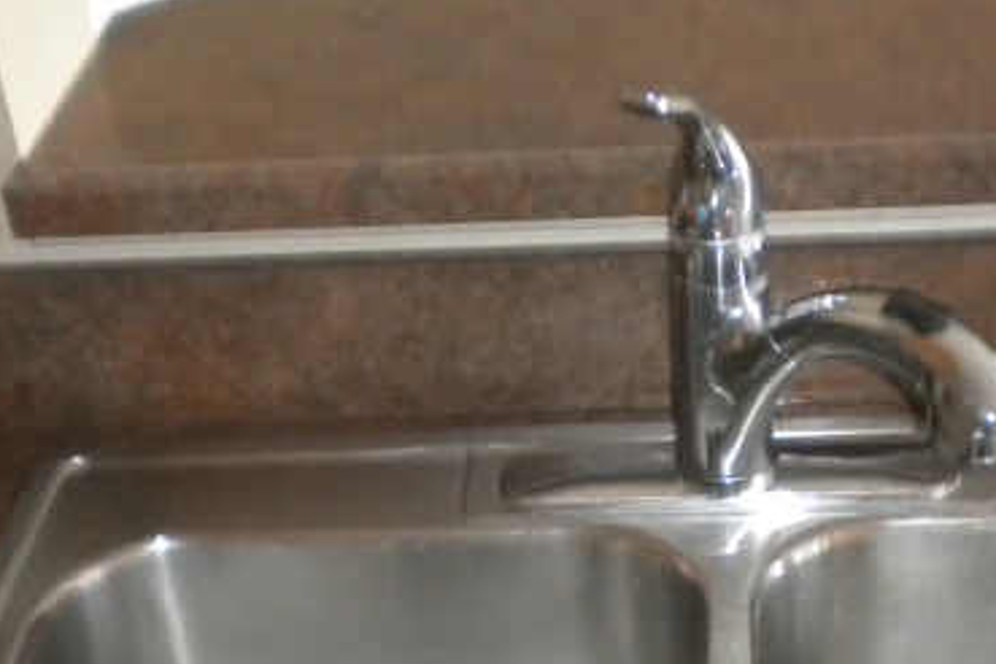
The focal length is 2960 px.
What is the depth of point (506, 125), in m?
1.522
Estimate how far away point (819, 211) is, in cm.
149.7
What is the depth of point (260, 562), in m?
1.510
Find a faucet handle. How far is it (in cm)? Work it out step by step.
Position in the image: (705, 179)
Endpoints: (668, 95), (746, 257)
Span in pixels = √((746 − 668)² + (257 − 95)²) = 180 px
Real span ≈ 8.4 cm
Depth = focal length × real span / span in pixels = 2960 × 8.4 / 180 = 138.1 cm
